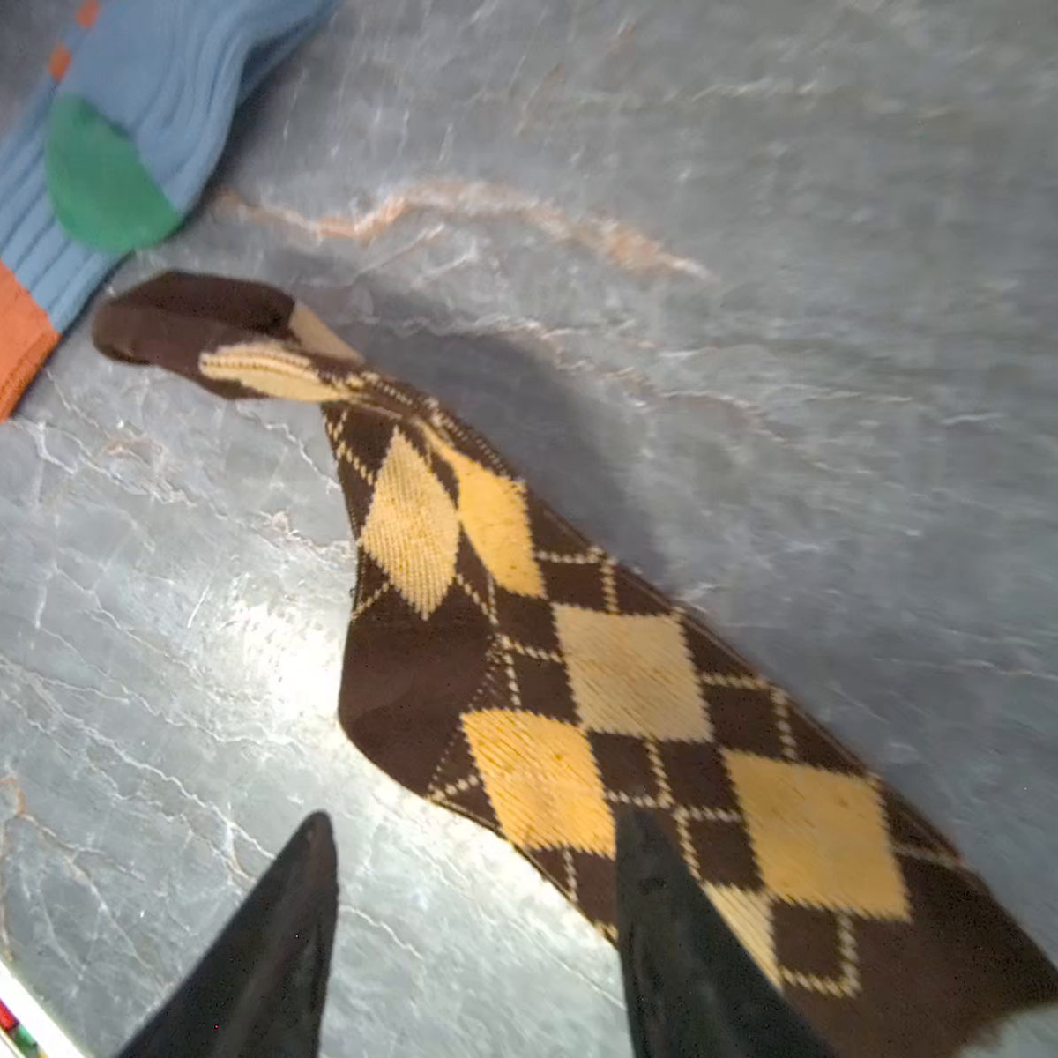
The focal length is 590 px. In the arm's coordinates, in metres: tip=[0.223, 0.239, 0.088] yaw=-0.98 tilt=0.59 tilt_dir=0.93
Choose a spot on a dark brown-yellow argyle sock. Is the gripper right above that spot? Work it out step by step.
Dark brown-yellow argyle sock: pixel (583, 659)
Going straight down, the gripper lands at: (528, 739)
Error right in the picture ~ 0.015 m
Error up in the picture ~ 0.020 m
Picture right, in the arm's axes = (cos(yaw), sin(yaw)) = (cos(-0.98), sin(-0.98)) = (0.557, -0.830)
Picture up, in the arm's axes = (-sin(yaw), cos(yaw)) = (0.830, 0.557)
Move = error right * picture right + error up * picture up = 0.015 * (0.557, -0.830) + 0.020 * (0.830, 0.557) = (0.025, -0.001) m
Target = tip + move = (0.223, 0.239) + (0.025, -0.001) = (0.248, 0.238) m
Length of the move = sqrt(0.025**2 + (-0.001)**2) = 0.025 m
Lined up (within 0.02 m)? 0.025 >= 0.02, so no
